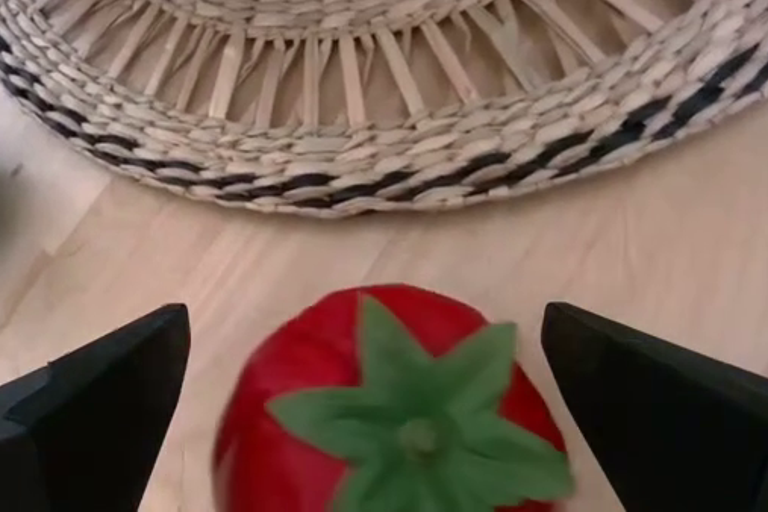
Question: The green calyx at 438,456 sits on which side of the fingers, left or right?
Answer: right

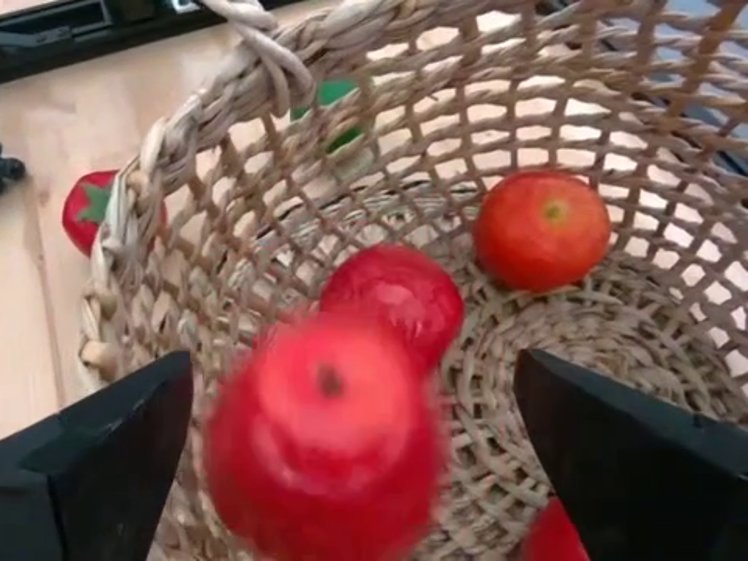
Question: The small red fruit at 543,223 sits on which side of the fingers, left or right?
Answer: right

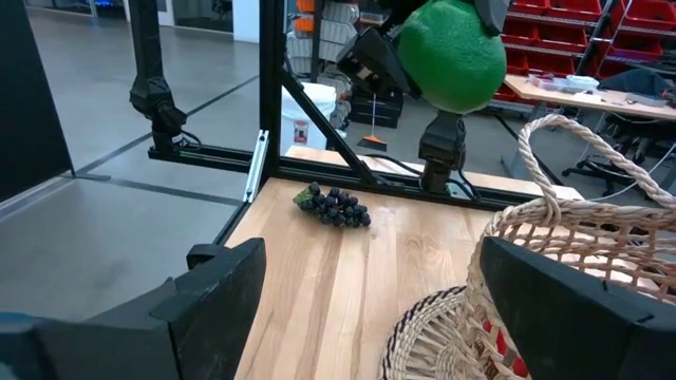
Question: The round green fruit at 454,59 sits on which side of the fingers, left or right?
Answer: right

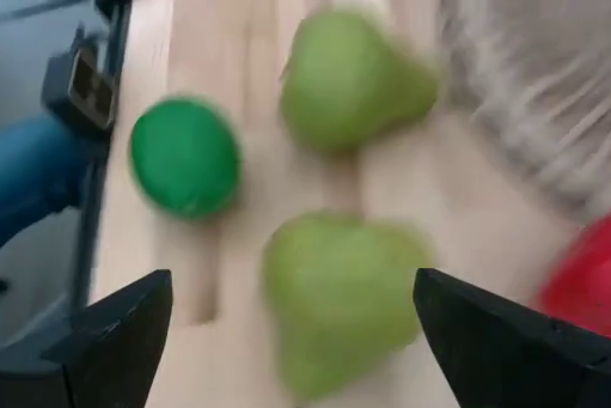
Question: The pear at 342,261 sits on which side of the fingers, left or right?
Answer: right

